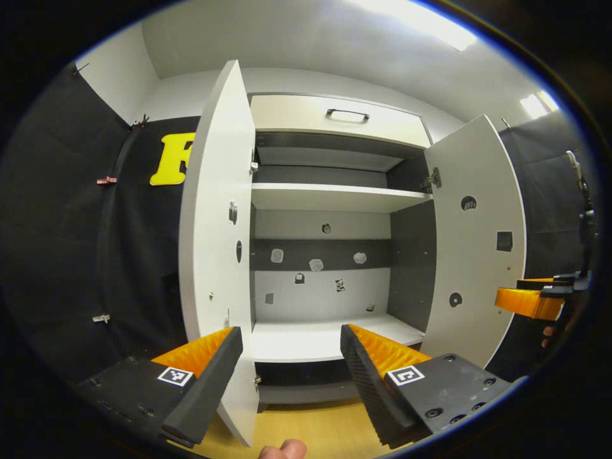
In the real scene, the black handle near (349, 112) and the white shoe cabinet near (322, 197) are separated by 28.2 centimeters, point to point.
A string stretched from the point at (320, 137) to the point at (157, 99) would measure 122.1 centimeters.
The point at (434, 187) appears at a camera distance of 46.5 centimeters.
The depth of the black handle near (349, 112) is 45.6 centimeters.
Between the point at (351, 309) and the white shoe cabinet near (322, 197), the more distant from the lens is the point at (351, 309).
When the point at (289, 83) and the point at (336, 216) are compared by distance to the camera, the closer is the point at (336, 216).
